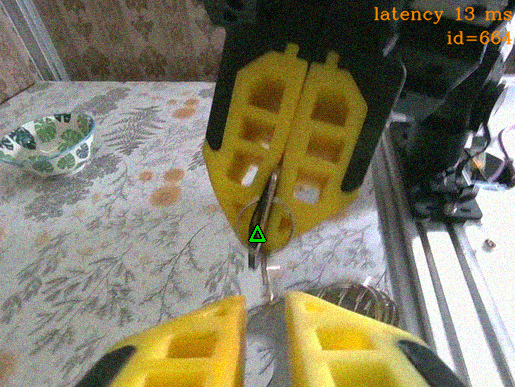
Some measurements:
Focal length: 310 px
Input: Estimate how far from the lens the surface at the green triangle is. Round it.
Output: 10 centimeters.
